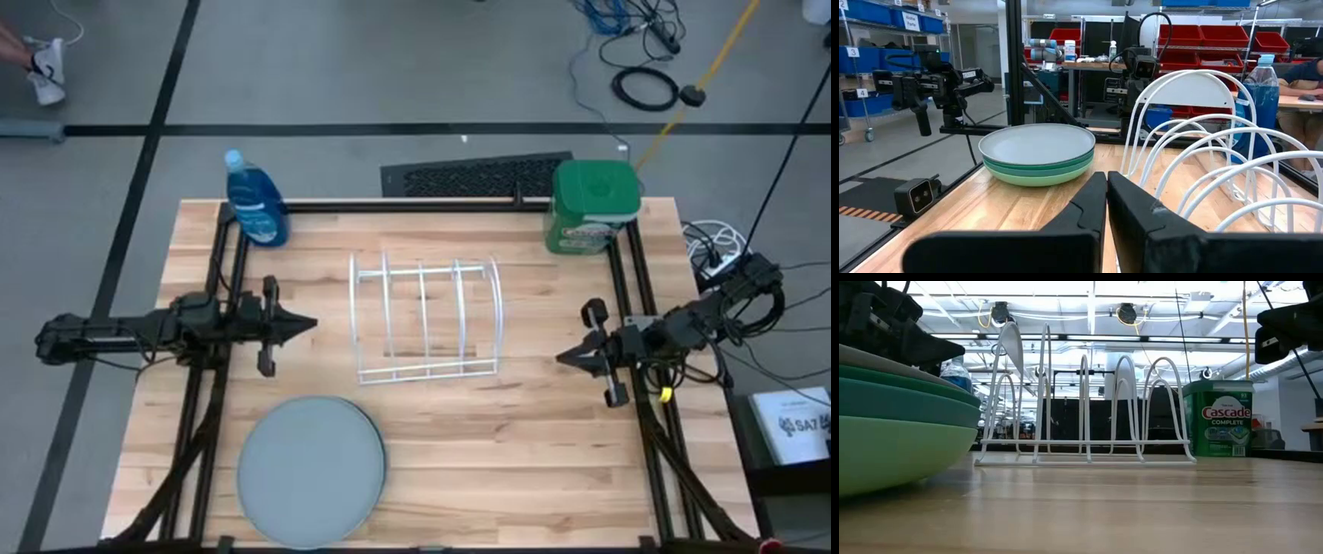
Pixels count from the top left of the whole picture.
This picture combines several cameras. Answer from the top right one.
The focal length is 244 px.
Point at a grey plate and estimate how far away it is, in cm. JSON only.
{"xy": [1036, 142], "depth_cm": 64.0}
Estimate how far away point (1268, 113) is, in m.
0.588
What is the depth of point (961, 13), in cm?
472.0
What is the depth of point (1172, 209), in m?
0.450
